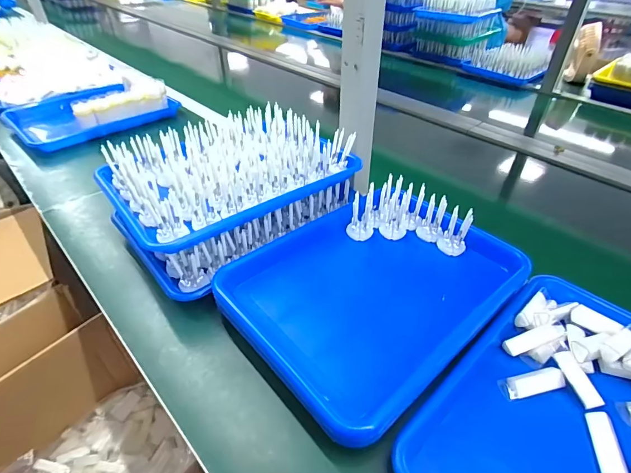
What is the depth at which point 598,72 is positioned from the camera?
1.054 meters

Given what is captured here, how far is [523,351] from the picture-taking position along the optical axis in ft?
1.285

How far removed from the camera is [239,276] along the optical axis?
0.457m

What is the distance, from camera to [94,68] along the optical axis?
3.556 feet

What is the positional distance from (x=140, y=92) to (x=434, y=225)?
72.9 cm

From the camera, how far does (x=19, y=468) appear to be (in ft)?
2.314

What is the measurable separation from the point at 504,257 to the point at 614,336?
0.141 meters

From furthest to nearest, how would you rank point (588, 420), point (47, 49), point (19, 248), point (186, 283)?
point (47, 49) > point (19, 248) > point (186, 283) > point (588, 420)

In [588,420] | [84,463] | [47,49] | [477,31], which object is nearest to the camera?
[588,420]

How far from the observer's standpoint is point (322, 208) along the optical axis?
57.7 cm

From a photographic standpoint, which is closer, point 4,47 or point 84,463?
point 84,463

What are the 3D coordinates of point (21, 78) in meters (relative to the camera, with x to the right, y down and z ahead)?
(-0.742, -0.401, 0.978)

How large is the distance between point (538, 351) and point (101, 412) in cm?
82.0

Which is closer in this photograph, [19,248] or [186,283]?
[186,283]

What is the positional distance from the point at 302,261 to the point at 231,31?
6.674 ft

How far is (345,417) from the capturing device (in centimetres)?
33.2

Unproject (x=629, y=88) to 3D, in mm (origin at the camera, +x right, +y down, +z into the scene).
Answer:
(872, -409, 981)

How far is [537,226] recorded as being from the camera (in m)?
1.482

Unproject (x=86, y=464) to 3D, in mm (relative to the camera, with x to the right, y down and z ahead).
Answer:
(-435, 438, 731)

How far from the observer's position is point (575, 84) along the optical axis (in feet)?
3.799

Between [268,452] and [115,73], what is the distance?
41.43 inches

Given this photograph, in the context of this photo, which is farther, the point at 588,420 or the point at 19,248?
the point at 19,248

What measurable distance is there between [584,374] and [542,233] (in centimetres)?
129.9
